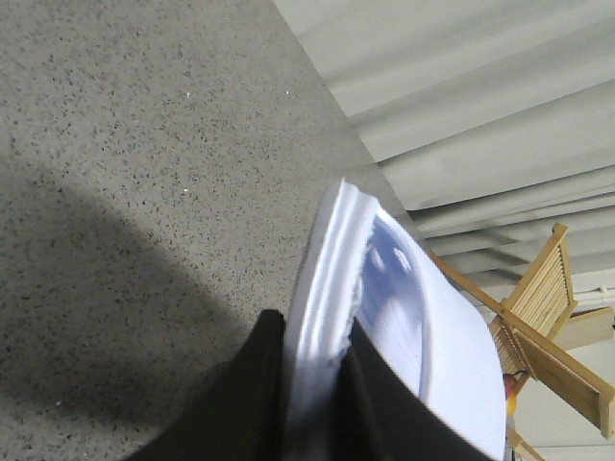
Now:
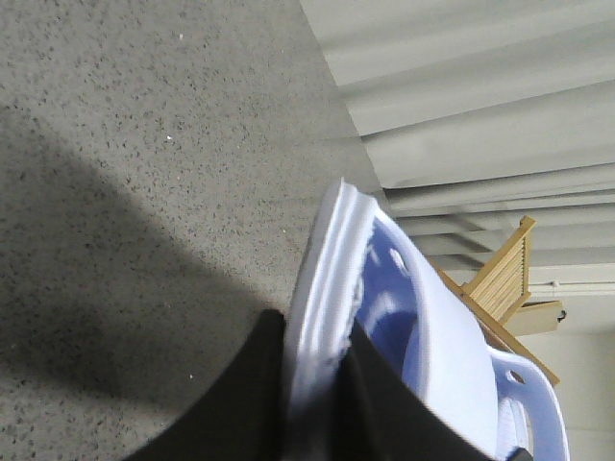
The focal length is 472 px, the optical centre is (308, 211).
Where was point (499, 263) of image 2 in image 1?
[537, 273]
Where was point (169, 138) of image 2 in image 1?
[186, 191]
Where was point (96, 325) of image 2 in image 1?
[132, 376]
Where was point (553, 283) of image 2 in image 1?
[600, 289]
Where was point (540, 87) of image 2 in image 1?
[549, 93]
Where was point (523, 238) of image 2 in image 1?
[558, 246]
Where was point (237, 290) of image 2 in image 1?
hidden
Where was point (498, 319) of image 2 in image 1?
[546, 334]
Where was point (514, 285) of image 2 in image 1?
[558, 295]
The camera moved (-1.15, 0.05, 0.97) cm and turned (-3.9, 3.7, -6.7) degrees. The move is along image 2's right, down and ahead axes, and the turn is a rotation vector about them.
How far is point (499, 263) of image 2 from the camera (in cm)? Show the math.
Match in image 1: (537, 273)
Lens distortion: small
With the camera's turn undone = (537, 273) rotated by (3.9, -3.7, 6.7) degrees = (492, 263)
Disparity in x = 492 - 499 = -7 px, too small to triangulate
Depth ~ 91.7 cm
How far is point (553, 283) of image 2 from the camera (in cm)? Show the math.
Match in image 1: (600, 289)
Lens distortion: small
With the camera's turn undone = (600, 289) rotated by (3.9, -3.7, 6.7) degrees = (548, 284)
Disparity in x = 548 - 553 = -5 px, too small to triangulate
Depth ~ 127.8 cm
